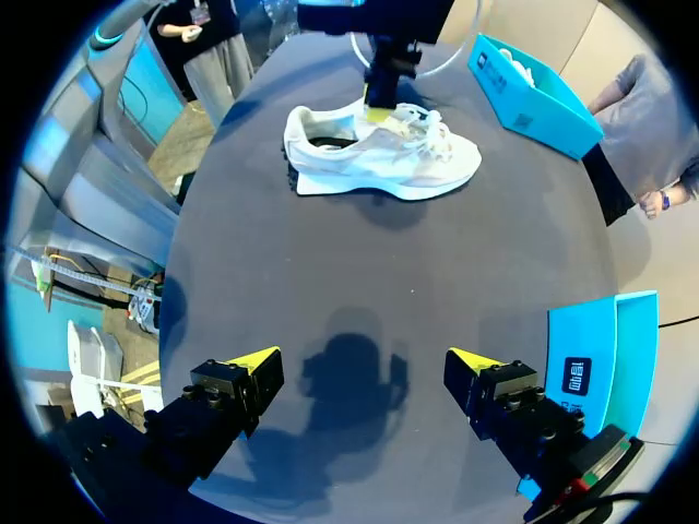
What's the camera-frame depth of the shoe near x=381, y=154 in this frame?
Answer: 24.5 cm.
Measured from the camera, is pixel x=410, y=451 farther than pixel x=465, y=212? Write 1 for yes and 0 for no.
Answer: 0
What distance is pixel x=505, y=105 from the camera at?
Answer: 35.6 cm.
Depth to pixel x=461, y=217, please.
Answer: 31.9 cm.
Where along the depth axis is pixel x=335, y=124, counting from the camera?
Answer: 27.5 cm.
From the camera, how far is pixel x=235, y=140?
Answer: 35.1 cm.
